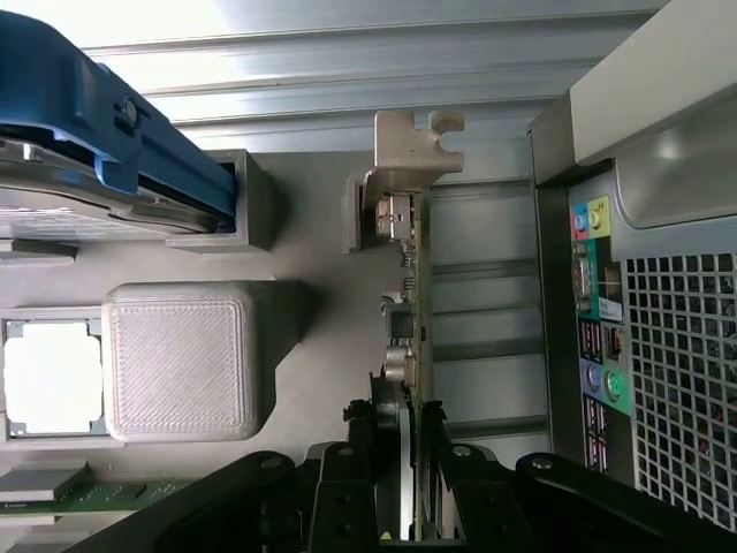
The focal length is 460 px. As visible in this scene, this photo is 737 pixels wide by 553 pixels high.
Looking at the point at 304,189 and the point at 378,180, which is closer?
the point at 378,180

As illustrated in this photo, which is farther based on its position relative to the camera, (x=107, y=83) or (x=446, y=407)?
(x=446, y=407)

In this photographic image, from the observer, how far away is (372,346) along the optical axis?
219 millimetres

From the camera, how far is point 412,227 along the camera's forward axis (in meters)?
0.141

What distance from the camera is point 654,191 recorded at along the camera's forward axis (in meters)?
0.151

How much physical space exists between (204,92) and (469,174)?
0.451 feet

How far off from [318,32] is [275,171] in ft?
0.240

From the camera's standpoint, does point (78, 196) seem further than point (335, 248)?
No

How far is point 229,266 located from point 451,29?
0.160 m

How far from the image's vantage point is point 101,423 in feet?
0.672

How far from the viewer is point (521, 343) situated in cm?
22.6

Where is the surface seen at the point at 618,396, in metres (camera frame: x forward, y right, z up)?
(0.179, 0.100, -0.046)

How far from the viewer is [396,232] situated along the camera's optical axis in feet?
0.465

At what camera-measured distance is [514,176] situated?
225mm

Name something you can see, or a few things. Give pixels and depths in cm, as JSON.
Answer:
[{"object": "grey tray", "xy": [311, 243], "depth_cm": 21.8}, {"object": "gpu", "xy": [411, 323], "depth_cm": 15.2}, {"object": "square processor", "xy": [46, 380], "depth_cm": 20.2}, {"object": "hard drive", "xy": [81, 196], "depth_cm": 10.0}, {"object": "green memory stick", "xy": [104, 493], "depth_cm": 20.4}, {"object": "open computer case", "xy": [679, 230], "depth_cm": 14.0}]

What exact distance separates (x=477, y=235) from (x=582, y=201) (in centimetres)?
5.0

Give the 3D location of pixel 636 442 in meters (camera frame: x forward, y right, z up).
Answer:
(0.171, 0.102, -0.061)

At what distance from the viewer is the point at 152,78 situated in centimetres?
22.3
